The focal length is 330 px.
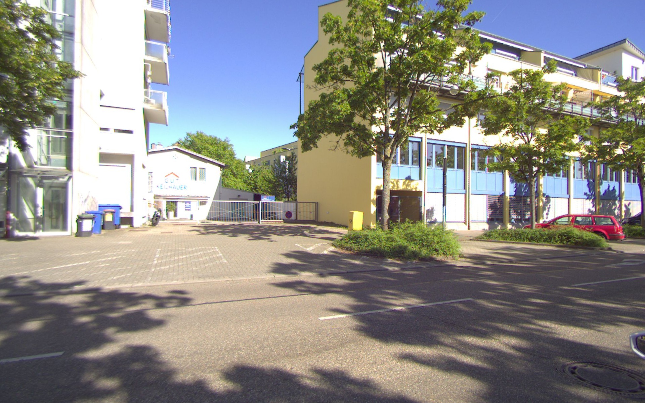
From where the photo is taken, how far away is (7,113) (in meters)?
10.5

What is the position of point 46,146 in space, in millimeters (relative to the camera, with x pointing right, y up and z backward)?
(-14220, 2807, -16877)

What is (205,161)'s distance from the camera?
37734mm

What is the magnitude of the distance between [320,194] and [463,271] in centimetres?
1930

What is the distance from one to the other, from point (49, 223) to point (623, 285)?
69.8 feet

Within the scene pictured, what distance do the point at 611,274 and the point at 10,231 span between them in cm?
2066

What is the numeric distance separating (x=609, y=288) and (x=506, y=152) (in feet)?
40.2

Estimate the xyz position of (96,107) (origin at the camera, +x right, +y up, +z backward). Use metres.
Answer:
(-12.09, 4.87, -17.48)

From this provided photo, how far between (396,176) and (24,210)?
1913 cm

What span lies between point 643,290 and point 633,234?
19349 mm

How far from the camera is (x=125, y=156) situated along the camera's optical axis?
65.4ft

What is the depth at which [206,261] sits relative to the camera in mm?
9433

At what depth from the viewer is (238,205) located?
40.8 m

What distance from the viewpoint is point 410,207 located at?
22973 millimetres

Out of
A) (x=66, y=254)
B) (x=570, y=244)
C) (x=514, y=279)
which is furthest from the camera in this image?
(x=570, y=244)

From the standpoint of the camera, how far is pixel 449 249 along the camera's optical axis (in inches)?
453

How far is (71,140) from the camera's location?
1427 cm

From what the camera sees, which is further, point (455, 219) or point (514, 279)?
point (455, 219)

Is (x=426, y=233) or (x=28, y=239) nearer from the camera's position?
(x=426, y=233)

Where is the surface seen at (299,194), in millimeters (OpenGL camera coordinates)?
(-2449, 878, -32187)

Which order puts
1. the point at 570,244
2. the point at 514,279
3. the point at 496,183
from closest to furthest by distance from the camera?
the point at 514,279
the point at 570,244
the point at 496,183

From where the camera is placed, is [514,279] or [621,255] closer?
[514,279]

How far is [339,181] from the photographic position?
24355mm
